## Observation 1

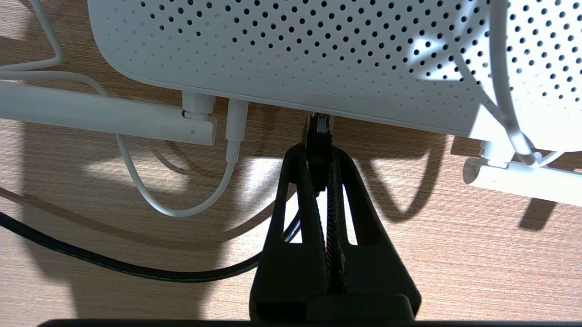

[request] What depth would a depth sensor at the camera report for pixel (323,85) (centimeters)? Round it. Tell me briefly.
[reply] The camera sees pixel (323,85) at a depth of 11 cm.
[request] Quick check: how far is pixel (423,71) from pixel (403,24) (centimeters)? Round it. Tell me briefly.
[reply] The Euclidean distance from pixel (423,71) to pixel (403,24) measures 2 cm.
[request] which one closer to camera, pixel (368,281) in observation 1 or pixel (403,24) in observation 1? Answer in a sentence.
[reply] Comparing how far pixel (368,281) in observation 1 and pixel (403,24) in observation 1 are from the camera, the nearer is pixel (368,281) in observation 1.
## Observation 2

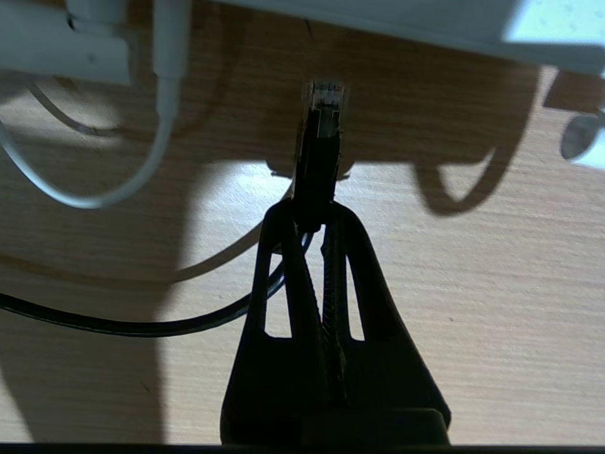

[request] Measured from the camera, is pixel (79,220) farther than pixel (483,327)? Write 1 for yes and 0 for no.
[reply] 0
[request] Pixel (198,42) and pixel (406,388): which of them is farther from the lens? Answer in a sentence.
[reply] As for pixel (198,42) and pixel (406,388), the farther away is pixel (198,42).
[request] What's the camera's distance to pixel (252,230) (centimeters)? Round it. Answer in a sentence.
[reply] The estimated depth of pixel (252,230) from the camera is 15 cm.
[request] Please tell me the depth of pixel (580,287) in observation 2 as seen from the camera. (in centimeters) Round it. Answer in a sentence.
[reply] The photo places pixel (580,287) in observation 2 at a depth of 17 cm.
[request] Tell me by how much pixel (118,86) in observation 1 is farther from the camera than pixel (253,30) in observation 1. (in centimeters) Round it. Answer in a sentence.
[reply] The depth of pixel (118,86) in observation 1 exceeds that of pixel (253,30) in observation 1 by 4 cm.
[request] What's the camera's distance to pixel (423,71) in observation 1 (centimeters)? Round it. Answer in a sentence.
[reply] Measured from the camera, pixel (423,71) in observation 1 is 10 cm away.
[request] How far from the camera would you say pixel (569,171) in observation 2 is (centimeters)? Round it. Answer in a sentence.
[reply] Measured from the camera, pixel (569,171) in observation 2 is 14 cm away.
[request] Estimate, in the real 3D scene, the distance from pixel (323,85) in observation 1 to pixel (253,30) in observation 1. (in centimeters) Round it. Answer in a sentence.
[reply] In the real scene, pixel (323,85) in observation 1 and pixel (253,30) in observation 1 are separated by 3 cm, point to point.
